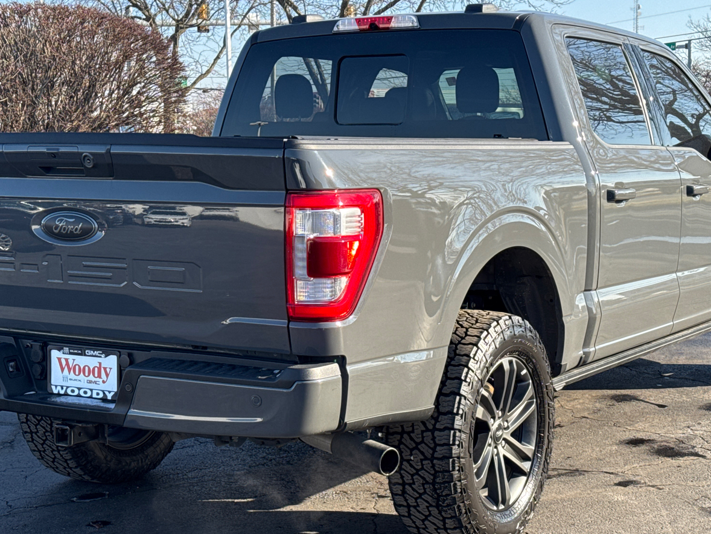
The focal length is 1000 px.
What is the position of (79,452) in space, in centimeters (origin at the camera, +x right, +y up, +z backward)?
(-123, -82, -441)

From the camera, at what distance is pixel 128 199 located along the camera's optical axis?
3.14m

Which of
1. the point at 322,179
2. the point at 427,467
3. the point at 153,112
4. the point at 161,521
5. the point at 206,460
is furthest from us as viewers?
the point at 153,112

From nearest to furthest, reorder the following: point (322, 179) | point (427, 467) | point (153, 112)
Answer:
point (322, 179)
point (427, 467)
point (153, 112)

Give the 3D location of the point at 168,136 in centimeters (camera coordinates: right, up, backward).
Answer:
(-59, 41, -313)

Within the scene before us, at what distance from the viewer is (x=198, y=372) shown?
3.06 meters

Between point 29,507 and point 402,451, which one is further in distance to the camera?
point 29,507

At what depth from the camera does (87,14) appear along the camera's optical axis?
10.9 m

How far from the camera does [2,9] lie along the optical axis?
34.5 ft

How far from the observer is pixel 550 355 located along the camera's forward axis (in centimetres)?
428

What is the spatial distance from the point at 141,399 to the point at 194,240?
53 centimetres

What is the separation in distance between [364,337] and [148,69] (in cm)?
916

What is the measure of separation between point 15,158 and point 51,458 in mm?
1675

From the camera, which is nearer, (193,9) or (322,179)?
(322,179)

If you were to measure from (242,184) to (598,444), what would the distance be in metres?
2.91

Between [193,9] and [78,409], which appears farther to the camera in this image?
[193,9]

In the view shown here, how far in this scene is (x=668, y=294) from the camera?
16.2ft

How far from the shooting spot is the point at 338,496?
4395 millimetres

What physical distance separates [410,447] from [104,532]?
140cm

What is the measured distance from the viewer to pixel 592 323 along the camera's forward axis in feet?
14.3

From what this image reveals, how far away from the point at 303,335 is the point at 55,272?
94 cm

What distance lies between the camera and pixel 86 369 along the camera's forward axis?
3.31 metres

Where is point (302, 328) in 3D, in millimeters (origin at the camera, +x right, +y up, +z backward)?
(-158, -181, -2942)
